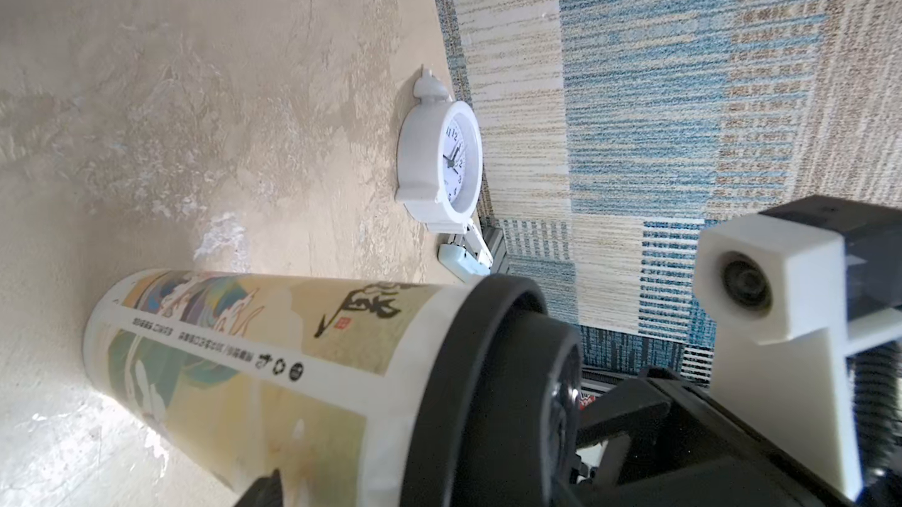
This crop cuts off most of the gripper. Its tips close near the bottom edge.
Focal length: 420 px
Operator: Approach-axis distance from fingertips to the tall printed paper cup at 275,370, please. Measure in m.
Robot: 0.020 meters.
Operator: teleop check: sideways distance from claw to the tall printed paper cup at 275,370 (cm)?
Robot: 3.3 centimeters left.
